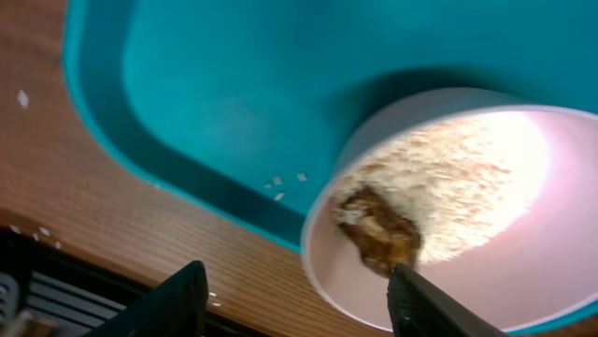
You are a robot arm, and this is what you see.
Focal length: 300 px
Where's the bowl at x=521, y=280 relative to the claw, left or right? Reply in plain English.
The bowl? right.

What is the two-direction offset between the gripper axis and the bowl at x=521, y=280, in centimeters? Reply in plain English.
Move the gripper 10.3 cm to the right and 3.3 cm down.

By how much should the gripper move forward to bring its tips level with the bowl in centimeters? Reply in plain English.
About 3.3 cm.

